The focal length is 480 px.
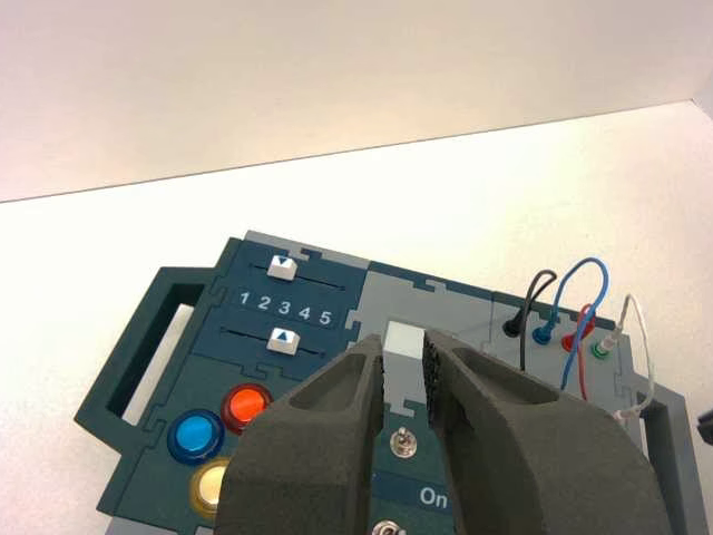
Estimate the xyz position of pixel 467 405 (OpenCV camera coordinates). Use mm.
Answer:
(24, 30, 104)

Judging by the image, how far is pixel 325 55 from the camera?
1.510 feet

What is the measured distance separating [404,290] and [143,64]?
292 millimetres

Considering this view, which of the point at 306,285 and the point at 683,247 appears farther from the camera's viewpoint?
the point at 683,247

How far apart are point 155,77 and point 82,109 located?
0.069 metres

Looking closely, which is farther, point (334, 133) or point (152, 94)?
point (334, 133)

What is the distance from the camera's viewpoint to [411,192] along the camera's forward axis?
52.7 centimetres

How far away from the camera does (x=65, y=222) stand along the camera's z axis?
46.1 cm

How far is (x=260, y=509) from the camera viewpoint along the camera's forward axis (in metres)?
0.069

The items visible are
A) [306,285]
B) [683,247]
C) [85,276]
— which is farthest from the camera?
[683,247]

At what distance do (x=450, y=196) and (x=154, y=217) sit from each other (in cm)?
30.6

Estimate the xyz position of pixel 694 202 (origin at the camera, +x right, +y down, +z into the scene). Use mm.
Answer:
(408, -79, 564)

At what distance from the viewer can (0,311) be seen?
40.2cm

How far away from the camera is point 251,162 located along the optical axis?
52.7cm

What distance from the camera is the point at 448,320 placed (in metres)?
0.345

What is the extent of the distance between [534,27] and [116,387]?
20.45 inches

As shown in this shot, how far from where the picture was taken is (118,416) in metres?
0.299

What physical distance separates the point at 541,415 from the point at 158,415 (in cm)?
26.1

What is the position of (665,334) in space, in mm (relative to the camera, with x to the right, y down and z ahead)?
(294, 64, 445)

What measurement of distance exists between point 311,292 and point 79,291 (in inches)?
8.58

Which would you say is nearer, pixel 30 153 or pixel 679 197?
pixel 30 153

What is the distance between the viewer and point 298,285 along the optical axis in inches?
13.73

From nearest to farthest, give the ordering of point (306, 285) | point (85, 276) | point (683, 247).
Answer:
point (306, 285), point (85, 276), point (683, 247)
